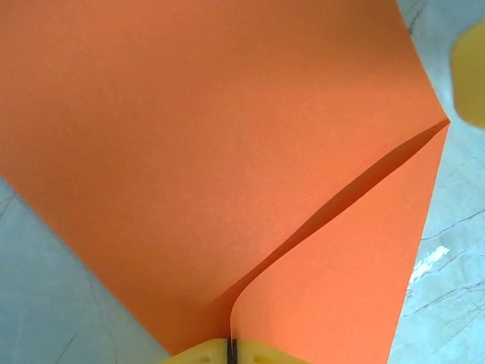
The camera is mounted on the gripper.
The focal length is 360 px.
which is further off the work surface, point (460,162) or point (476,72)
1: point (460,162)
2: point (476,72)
2
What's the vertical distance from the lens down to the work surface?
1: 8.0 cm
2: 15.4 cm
1
